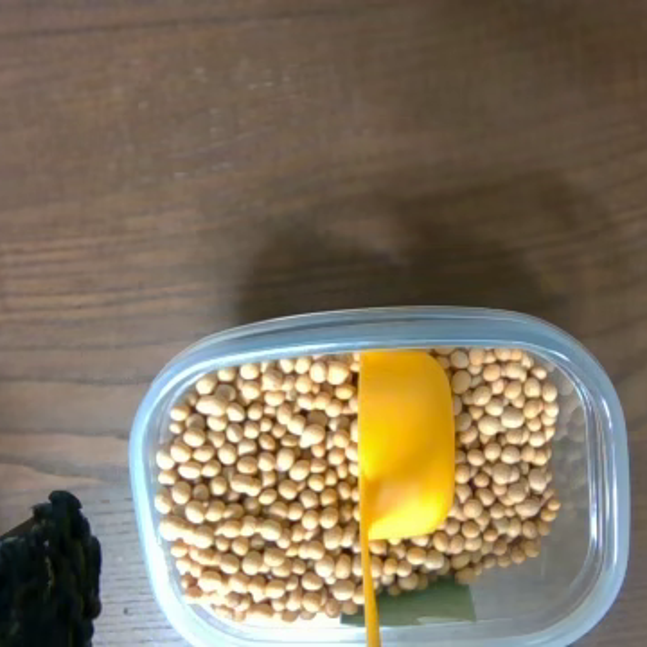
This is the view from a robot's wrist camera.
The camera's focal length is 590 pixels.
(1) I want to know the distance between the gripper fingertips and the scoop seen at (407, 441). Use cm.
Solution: 10.2
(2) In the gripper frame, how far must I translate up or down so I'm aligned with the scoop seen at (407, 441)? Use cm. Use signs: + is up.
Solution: -4.7
